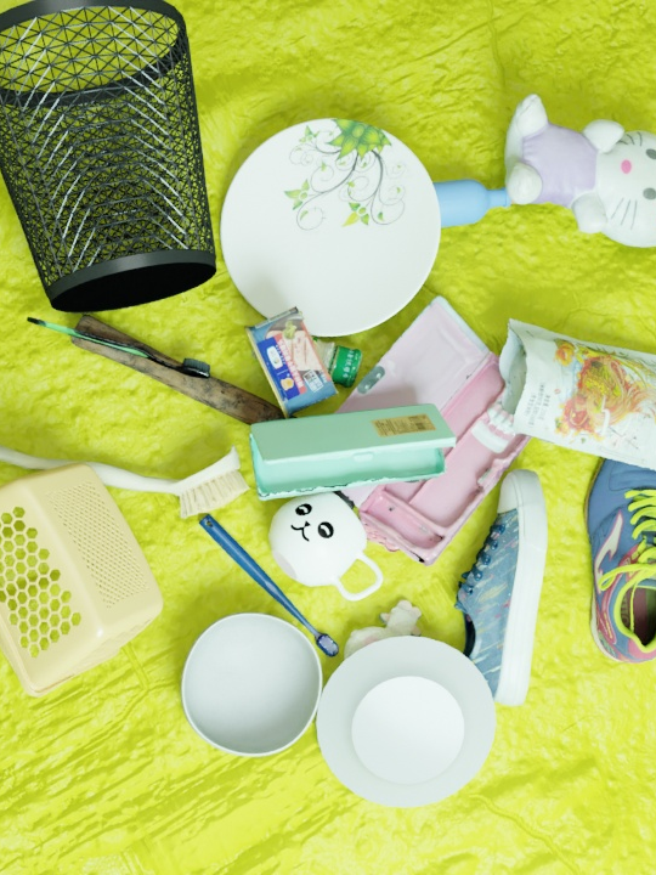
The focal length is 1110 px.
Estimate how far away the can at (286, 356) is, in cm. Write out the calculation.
Endpoints: (270, 318), (311, 405)
Physical size ~ 9.4 cm
Size in pixels = sqrt((311 - 270)**2 + (405 - 318)**2) = 96 px
Depth = focal length * physical size / size in pixels = 1110 * 9.4 / 96 = 108.7 cm
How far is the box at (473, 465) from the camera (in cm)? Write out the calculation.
Endpoints: (494, 352), (361, 520)
Physical size ~ 21.7 cm
Size in pixels = sqrt((494 - 361)**2 + (520 - 352)**2) = 214 px
Depth = focal length * physical size / size in pixels = 1110 * 21.7 / 214 = 112.6 cm
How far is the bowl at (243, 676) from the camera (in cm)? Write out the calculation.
Endpoints: (251, 612), (251, 757)
Physical size ~ 13.8 cm
Size in pixels = 757 - 612 = 145 px
Depth = focal length * physical size / size in pixels = 1110 * 13.8 / 145 = 105.6 cm
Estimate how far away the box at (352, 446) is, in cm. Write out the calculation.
Endpoints: (252, 462), (455, 436)
Physical size ~ 19.1 cm
Size in pixels = sqrt((455 - 252)**2 + (462 - 436)**2) = 205 px
Depth = focal length * physical size / size in pixels = 1110 * 19.1 / 205 = 103.4 cm
